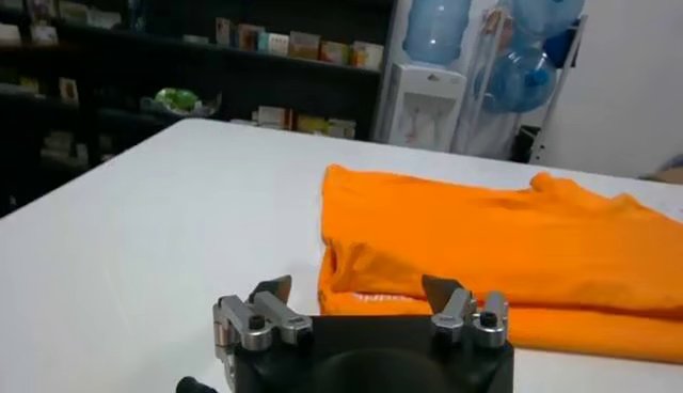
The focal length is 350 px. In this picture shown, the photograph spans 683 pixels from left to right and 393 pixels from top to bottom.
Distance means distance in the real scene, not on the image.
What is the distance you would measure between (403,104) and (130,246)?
1.432m

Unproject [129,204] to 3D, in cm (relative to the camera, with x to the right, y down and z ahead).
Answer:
(-21.9, 0.5, 35.4)

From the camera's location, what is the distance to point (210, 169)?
18.03 inches

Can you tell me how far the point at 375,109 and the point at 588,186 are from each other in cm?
135.6

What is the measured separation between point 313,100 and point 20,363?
1842 millimetres

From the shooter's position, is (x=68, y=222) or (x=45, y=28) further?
(x=45, y=28)

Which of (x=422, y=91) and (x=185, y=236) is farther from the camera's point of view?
(x=422, y=91)

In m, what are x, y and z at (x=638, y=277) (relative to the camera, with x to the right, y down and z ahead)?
(0.299, 0.078, 0.353)

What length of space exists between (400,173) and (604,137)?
6.710 feet

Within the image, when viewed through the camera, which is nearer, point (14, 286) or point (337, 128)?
point (14, 286)

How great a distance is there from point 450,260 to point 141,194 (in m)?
0.327

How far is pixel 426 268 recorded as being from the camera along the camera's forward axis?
0.314 meters

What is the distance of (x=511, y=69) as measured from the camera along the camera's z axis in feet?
4.958

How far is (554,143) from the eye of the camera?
2014 millimetres

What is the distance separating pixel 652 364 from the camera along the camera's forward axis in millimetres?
252

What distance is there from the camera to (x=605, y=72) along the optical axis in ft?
6.053

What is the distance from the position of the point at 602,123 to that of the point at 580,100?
20.1 cm

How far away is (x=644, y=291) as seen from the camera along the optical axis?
31.8 centimetres

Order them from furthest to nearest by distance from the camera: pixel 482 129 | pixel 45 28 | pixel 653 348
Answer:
pixel 482 129 → pixel 45 28 → pixel 653 348

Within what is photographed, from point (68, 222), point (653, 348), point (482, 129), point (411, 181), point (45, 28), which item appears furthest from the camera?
point (482, 129)

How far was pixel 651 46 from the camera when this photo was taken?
1.786 metres

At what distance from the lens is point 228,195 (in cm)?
40.0

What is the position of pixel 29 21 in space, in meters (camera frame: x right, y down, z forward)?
(-1.331, -0.749, 1.470)
